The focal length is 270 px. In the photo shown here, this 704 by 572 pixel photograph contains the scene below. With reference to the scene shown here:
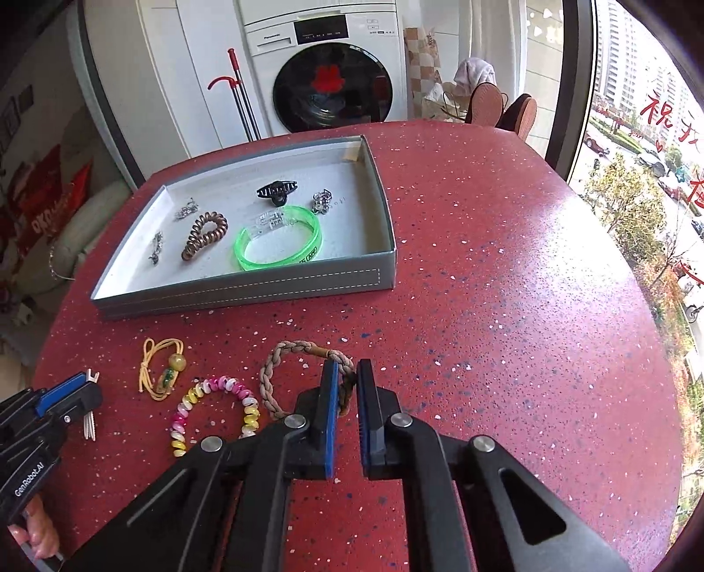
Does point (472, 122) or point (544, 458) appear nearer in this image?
point (544, 458)

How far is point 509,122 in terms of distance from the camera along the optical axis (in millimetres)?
569

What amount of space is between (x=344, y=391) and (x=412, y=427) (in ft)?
0.188

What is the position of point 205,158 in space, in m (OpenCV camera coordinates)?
(-0.270, -0.275, 0.422)

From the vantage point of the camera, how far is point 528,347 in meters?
0.149

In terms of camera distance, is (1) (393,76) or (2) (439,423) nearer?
(2) (439,423)

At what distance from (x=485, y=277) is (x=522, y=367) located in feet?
0.245

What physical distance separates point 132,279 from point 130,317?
0.062 metres

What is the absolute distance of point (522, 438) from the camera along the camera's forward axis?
11.7cm

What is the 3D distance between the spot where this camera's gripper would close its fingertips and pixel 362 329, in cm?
4.9

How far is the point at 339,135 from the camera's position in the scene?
37.6cm

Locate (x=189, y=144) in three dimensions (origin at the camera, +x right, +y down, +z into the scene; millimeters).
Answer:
(-598, -599, 791)

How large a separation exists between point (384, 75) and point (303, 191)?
38.32 inches

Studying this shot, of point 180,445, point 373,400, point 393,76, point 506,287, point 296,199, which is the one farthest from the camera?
point 393,76

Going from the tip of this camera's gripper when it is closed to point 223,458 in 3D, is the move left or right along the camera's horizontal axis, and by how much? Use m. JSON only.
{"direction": "left", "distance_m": 0.033}

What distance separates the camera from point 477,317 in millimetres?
168

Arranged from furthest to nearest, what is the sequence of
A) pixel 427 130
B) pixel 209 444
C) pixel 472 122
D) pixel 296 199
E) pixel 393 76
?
pixel 393 76
pixel 472 122
pixel 427 130
pixel 296 199
pixel 209 444

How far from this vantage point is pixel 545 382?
13.3 cm

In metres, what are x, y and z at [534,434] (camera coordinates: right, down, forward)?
(0.112, 0.079, 0.116)

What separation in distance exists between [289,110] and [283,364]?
1163 mm

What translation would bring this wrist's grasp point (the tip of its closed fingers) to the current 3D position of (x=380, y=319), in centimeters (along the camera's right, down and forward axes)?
(2.2, -2.4, 4.7)

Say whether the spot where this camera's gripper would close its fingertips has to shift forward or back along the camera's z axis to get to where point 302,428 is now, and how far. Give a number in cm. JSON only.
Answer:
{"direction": "back", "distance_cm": 5.7}

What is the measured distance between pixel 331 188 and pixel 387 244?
0.422 ft

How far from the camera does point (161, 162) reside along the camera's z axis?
2.583 feet

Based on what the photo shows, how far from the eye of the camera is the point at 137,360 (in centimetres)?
17.9

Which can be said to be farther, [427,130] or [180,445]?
[427,130]

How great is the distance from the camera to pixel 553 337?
148 millimetres
